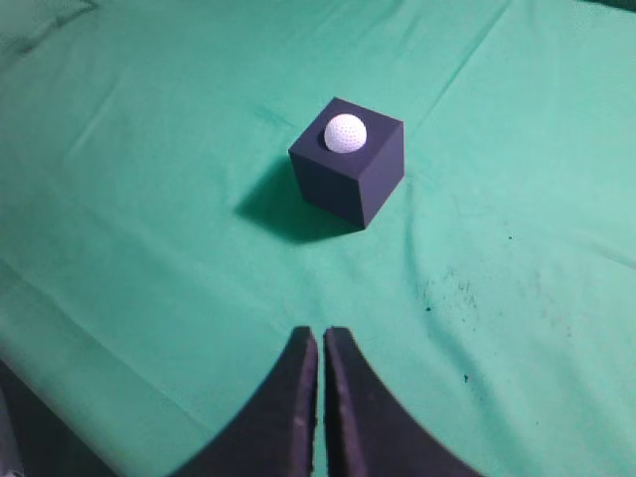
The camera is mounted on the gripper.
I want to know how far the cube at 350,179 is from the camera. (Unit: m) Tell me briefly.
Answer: From the viewpoint of this photo, the cube at 350,179 is 0.439 m away.
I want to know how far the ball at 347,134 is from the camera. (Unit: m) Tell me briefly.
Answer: From the viewpoint of this photo, the ball at 347,134 is 0.449 m away.
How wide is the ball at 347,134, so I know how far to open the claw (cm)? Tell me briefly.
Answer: To grasp the ball at 347,134, the gripper must open about 3.9 cm.
